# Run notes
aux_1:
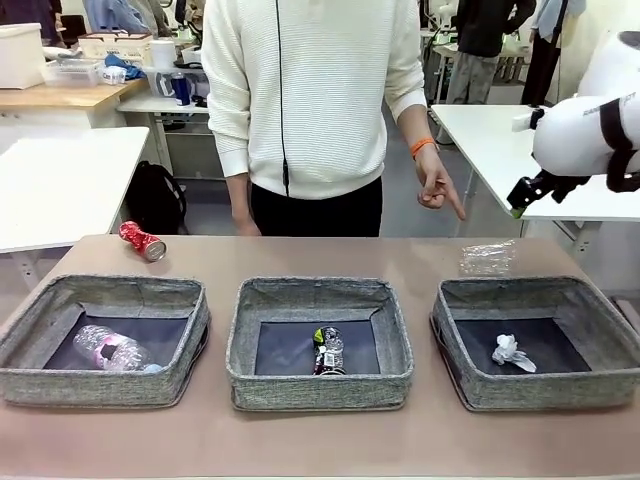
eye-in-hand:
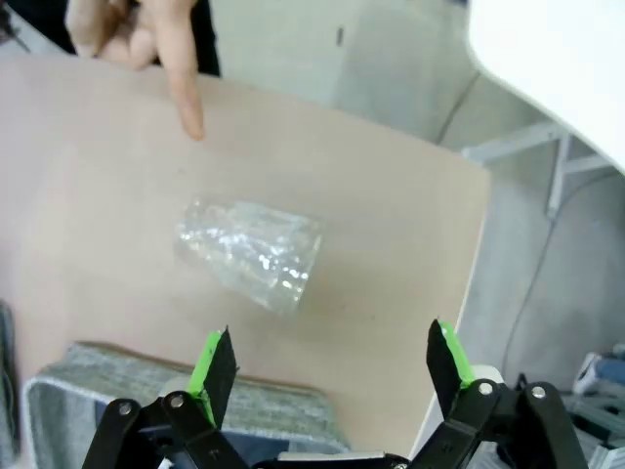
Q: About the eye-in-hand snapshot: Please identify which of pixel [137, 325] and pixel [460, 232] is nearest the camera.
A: pixel [137, 325]
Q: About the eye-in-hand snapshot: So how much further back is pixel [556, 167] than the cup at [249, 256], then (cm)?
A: 112.4 cm
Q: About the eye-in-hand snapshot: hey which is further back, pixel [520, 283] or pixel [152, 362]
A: pixel [520, 283]
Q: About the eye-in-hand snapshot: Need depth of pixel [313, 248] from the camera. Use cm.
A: 32.7 cm
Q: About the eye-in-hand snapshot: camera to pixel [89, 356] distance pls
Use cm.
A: 26.3 cm
